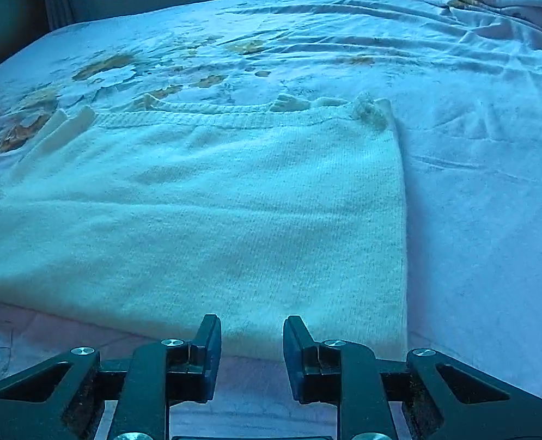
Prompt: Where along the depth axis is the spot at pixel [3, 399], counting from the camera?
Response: 5.8 centimeters.

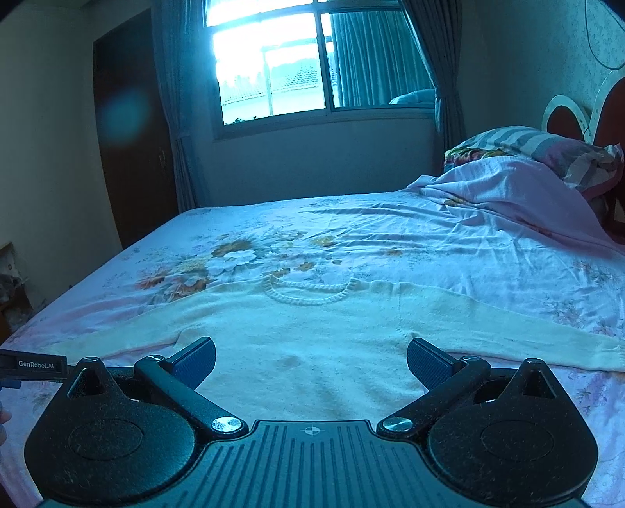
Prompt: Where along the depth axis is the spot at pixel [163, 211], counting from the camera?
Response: 220.5 centimeters.

